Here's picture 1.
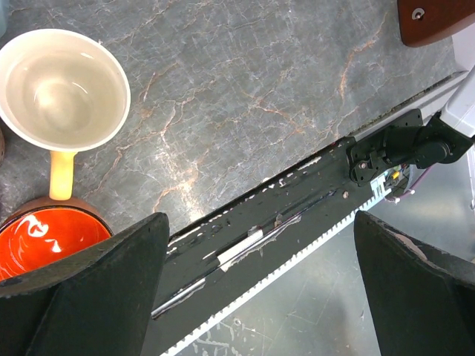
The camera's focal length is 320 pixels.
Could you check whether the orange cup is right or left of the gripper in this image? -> left
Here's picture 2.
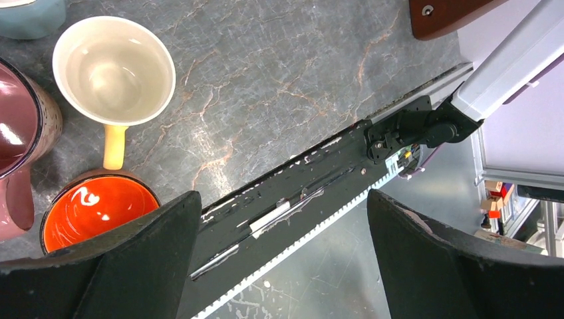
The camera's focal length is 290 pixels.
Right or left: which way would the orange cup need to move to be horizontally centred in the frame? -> right
